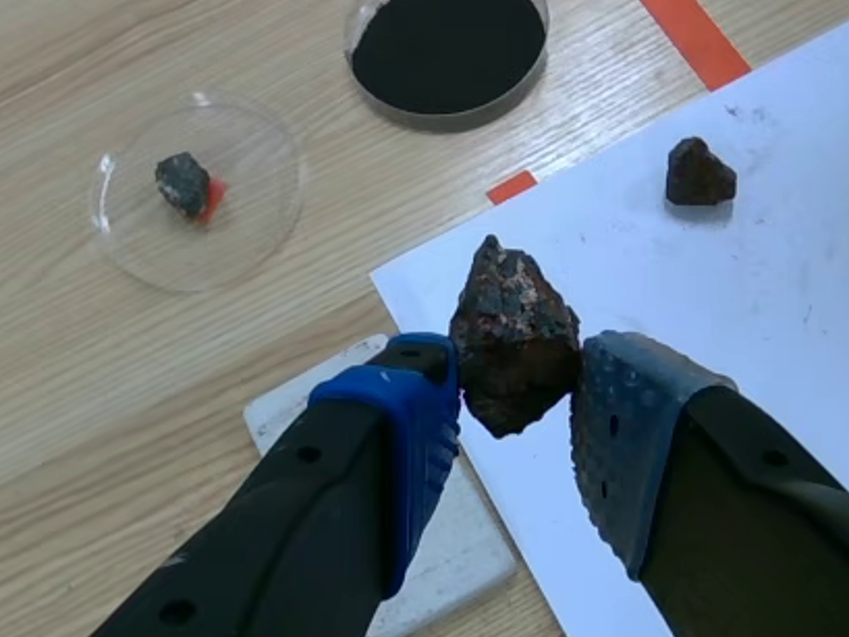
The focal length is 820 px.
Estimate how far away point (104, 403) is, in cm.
31.7
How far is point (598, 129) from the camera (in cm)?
32.8
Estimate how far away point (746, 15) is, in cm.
33.6
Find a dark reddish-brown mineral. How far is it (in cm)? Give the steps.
Position in the image: (700, 179)
Opposite edges: (669, 171), (733, 171)
Apparent span = 733 - 669 = 64 px
Actual span ≈ 2.5 cm
Distance from the camera = focal length × actual span / apparent span = 820 × 2.5 / 64 = 32.0 cm
